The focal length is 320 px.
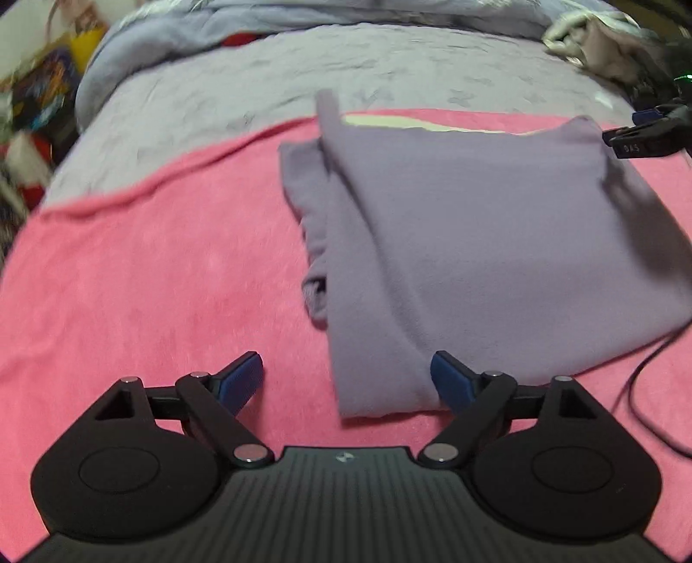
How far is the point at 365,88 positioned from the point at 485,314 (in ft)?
1.099

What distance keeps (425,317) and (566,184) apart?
19.4cm

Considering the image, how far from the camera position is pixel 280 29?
55.5 centimetres

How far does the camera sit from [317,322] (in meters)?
0.171

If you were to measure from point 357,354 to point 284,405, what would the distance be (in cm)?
4.3

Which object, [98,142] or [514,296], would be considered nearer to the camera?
[514,296]

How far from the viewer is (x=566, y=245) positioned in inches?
7.15

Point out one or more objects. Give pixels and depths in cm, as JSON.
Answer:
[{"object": "pink blanket", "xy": [152, 269], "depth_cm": 19.7}, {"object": "lilac fleece garment", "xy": [498, 243], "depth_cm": 18.1}]

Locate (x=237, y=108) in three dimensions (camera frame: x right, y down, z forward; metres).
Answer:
(-0.133, -0.210, 0.335)

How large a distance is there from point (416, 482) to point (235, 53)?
27.78 inches

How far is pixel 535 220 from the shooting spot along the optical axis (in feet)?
0.638

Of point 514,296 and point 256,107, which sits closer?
point 514,296

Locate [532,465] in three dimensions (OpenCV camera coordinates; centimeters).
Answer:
(3.8, 3.7, 5.0)

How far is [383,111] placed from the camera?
309 millimetres

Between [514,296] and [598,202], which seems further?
[598,202]

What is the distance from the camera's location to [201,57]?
508 mm

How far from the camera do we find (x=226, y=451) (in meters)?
0.061

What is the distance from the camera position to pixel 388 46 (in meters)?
0.480
